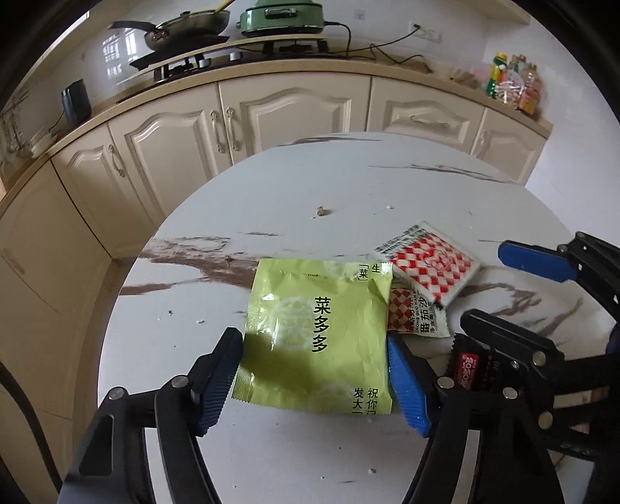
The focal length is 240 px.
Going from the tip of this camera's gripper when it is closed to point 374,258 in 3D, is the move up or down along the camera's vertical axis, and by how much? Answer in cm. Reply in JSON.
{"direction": "up", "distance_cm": 4.3}

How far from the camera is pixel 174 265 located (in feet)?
0.49

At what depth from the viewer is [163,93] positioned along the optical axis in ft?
1.39

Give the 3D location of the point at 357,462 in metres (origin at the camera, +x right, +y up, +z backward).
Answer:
(0.022, -0.088, -0.083)

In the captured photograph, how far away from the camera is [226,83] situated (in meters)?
0.45

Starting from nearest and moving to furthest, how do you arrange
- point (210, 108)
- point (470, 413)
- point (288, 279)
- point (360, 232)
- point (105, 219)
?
point (470, 413) → point (288, 279) → point (360, 232) → point (210, 108) → point (105, 219)

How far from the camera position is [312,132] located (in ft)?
1.96

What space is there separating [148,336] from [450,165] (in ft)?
1.15

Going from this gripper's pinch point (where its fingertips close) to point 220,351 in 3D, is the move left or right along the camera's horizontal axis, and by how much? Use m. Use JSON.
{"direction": "left", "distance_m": 0.036}

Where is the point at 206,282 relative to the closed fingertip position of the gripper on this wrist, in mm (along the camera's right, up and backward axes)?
(-65, 28, -12)

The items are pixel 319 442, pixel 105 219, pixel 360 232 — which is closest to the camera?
pixel 319 442

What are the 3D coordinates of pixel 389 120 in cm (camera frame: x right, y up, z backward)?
(22.6, 42.9, -56.2)

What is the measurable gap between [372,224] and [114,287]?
128.3 centimetres

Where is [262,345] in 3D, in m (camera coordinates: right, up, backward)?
(-0.022, -0.035, -0.109)

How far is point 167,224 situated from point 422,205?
22.1 centimetres

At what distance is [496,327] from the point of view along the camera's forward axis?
86 millimetres

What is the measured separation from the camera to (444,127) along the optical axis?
0.56 m

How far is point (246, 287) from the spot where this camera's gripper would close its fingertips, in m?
0.05

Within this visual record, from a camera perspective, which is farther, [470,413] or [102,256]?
[102,256]

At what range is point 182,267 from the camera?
5.87 inches

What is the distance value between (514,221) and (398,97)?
0.52m

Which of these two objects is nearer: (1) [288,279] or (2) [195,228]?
(1) [288,279]

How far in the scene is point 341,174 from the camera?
0.21 metres

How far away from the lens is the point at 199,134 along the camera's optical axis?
0.56m

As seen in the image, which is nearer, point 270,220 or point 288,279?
point 288,279

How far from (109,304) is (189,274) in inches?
45.59

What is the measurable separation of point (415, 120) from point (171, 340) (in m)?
0.76
